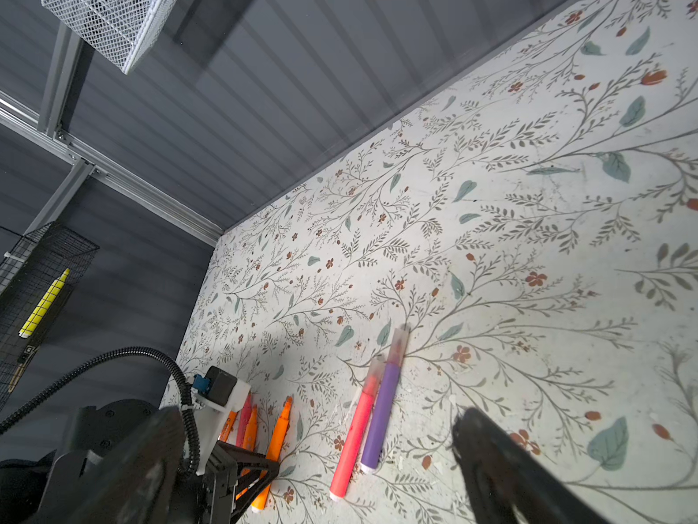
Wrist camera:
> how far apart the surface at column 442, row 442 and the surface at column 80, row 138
94.7 cm
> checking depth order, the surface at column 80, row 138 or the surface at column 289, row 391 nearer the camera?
The surface at column 289, row 391
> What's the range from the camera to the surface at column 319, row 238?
52.8 cm
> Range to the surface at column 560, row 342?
25.1 cm
